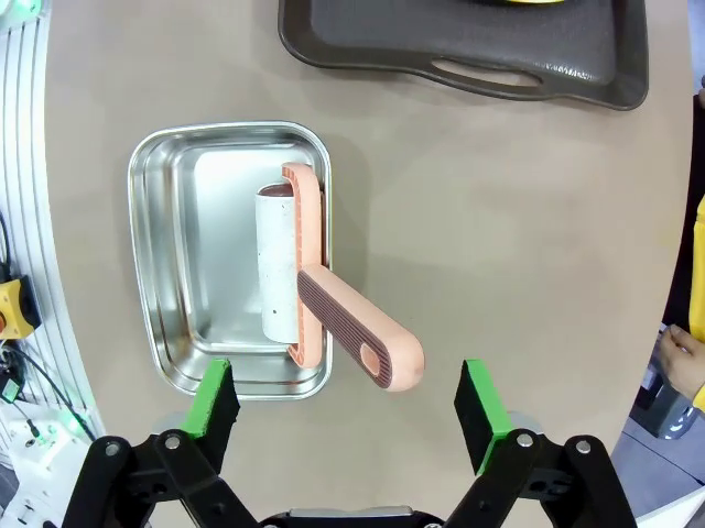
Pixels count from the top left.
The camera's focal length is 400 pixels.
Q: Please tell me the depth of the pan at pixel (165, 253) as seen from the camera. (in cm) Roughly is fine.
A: 27 cm.
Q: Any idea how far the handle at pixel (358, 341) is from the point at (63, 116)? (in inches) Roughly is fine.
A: 12 in.
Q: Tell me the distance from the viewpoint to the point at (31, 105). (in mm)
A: 363 mm.
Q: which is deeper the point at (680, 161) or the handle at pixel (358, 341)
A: The point at (680, 161).
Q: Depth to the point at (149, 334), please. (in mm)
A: 246 mm.
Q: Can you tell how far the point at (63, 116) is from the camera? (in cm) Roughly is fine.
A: 25 cm.
